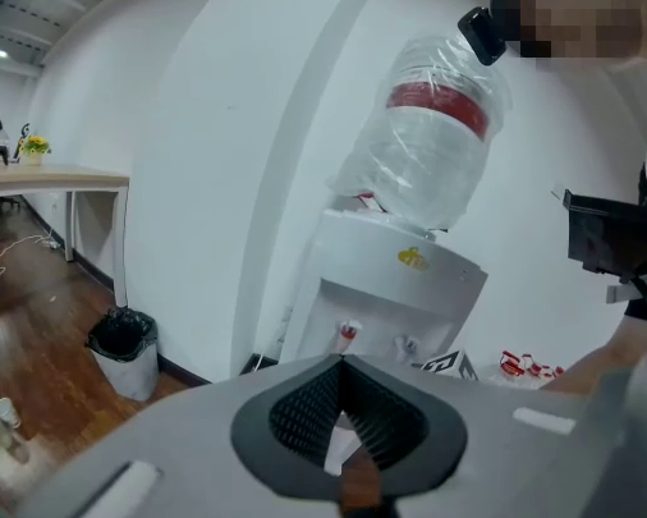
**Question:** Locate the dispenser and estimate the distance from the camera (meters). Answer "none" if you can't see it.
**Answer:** (398, 282), 0.27 m

